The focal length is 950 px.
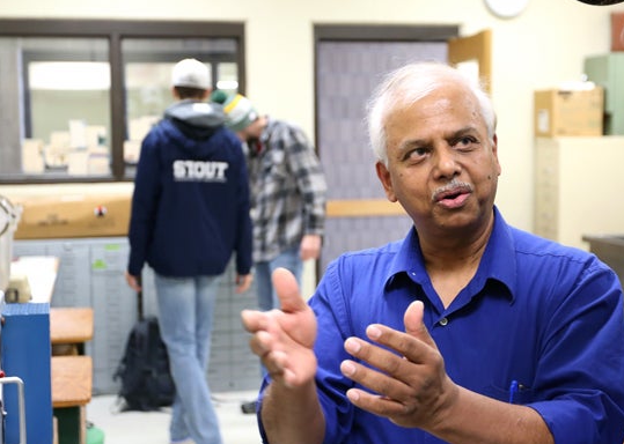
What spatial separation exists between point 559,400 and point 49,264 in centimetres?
387

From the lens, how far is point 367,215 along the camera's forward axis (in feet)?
20.8

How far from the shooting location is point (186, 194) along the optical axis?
436 cm

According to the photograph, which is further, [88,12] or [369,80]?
[369,80]

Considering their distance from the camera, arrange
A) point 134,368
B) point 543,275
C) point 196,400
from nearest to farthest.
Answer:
point 543,275 < point 196,400 < point 134,368

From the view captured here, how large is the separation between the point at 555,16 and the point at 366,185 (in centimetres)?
187

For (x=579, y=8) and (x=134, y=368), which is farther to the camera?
(x=579, y=8)

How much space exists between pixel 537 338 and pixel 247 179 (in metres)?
3.22

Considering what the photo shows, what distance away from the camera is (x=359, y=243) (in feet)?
22.7

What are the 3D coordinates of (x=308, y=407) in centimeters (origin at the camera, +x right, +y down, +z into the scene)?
(0, 26, 133)

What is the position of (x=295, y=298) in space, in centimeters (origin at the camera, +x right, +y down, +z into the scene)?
(-2, 10, 122)

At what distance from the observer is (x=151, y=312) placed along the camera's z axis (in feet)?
18.3

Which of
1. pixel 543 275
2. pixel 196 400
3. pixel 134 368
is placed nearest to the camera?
pixel 543 275

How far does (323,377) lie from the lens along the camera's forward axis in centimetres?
149

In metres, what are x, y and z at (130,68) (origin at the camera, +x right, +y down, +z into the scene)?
(-1.13, -0.96, 6.03)

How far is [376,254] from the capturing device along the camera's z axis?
5.40ft

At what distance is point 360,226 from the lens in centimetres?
690

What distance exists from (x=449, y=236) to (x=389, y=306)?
15cm

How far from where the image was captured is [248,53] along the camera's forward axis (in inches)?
235

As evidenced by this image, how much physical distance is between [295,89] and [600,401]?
483 cm

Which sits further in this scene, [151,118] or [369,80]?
[369,80]

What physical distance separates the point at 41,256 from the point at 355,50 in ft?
9.59

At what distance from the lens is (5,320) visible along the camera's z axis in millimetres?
1864
